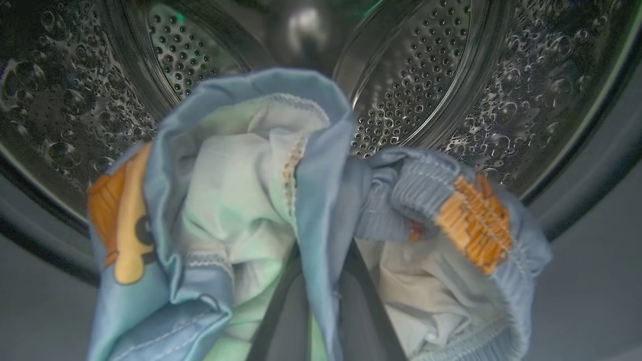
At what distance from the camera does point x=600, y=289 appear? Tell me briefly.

About 19.5 centimetres.

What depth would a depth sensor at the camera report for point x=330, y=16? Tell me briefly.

Depth: 26.1 centimetres.

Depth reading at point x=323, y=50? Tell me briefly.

It's roughly 28.2 centimetres from the lens.

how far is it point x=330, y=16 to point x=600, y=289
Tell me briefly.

It's about 35.1 centimetres.

